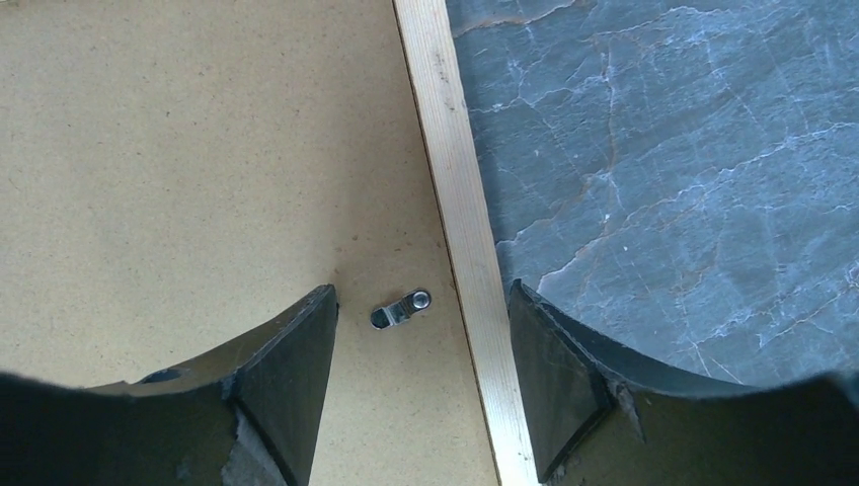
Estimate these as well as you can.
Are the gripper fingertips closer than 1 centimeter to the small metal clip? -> No
